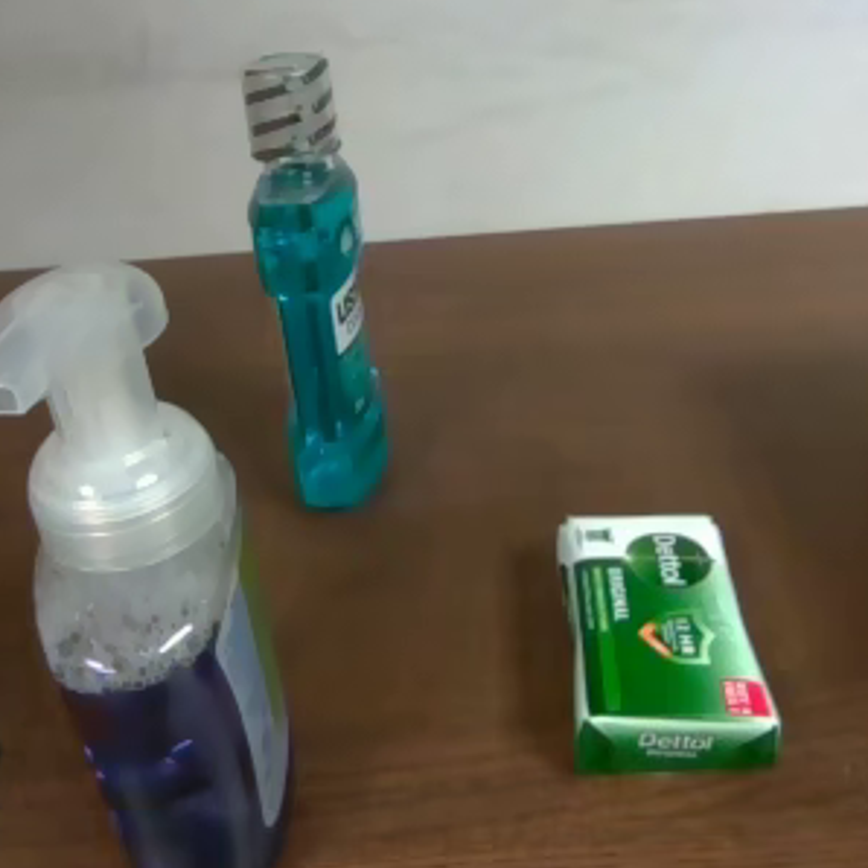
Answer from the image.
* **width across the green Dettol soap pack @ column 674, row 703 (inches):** 2.0
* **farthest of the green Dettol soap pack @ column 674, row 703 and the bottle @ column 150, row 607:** green Dettol soap pack
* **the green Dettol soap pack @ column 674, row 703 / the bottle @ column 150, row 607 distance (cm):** 15.0
